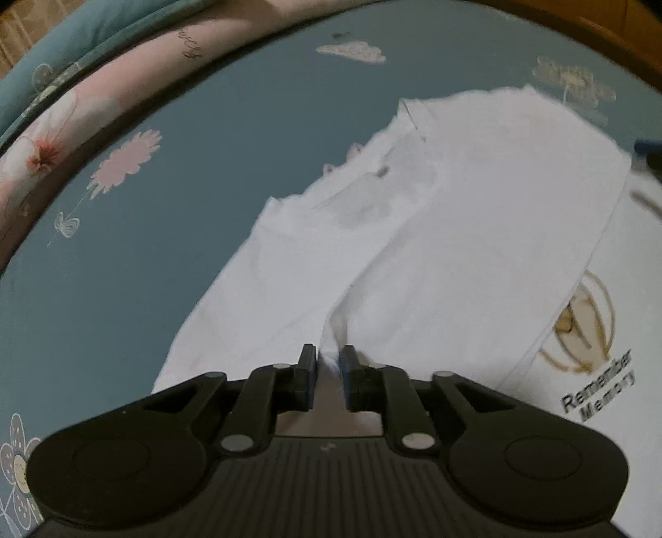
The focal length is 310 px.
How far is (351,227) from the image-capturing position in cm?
21.8

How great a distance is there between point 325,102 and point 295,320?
0.26 metres

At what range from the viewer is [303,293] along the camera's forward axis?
0.20 metres

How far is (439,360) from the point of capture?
16.4 centimetres

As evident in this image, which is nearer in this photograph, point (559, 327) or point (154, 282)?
point (559, 327)

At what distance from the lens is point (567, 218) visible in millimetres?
181

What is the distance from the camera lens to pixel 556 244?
17.7 centimetres

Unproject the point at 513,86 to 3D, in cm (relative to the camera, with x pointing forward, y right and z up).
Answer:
(28.6, 24.0, 25.0)

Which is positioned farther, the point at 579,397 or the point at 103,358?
the point at 103,358

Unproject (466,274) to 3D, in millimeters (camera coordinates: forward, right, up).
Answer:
(184, 89, 3)

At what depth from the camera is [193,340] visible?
198mm

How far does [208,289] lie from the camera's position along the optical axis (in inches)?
8.83

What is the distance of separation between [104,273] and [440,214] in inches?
12.77

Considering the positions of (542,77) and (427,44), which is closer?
(542,77)

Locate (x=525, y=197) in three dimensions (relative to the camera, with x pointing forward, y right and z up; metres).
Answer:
(0.199, 0.155, 0.064)

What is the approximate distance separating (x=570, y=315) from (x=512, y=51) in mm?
473

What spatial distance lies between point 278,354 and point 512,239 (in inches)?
6.93

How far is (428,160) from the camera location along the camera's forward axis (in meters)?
0.23

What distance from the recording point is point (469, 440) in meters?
0.06

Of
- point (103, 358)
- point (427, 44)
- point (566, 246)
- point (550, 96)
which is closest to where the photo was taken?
point (566, 246)

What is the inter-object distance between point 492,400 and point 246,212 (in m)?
0.23

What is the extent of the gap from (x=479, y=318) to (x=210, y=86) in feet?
1.72

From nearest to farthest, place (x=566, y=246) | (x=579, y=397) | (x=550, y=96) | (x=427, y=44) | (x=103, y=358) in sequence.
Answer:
(x=579, y=397), (x=566, y=246), (x=103, y=358), (x=550, y=96), (x=427, y=44)
